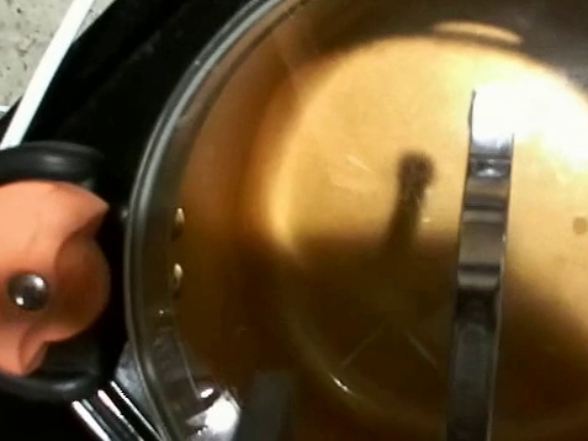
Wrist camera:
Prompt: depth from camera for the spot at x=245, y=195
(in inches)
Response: 15.5 inches

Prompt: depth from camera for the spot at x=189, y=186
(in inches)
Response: 13.2 inches

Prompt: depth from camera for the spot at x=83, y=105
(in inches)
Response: 18.1 inches

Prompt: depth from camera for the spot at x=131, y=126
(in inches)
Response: 18.0 inches

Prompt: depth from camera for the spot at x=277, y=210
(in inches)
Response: 15.8 inches

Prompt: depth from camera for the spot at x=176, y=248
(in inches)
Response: 13.1 inches

